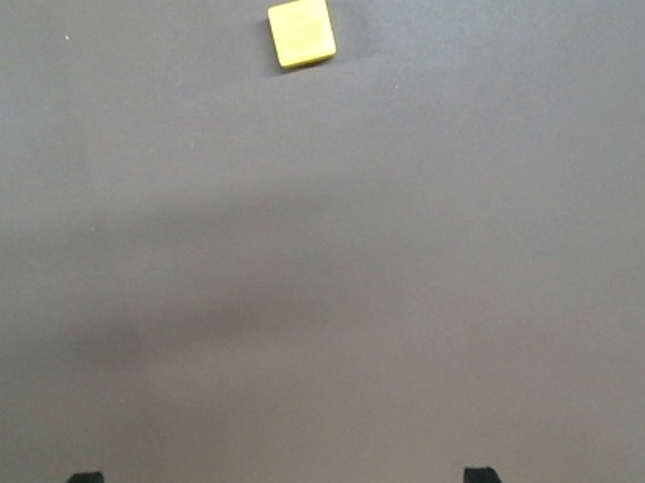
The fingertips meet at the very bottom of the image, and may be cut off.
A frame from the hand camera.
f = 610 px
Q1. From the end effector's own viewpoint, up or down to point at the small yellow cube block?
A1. up

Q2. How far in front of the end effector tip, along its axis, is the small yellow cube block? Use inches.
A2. 15.0

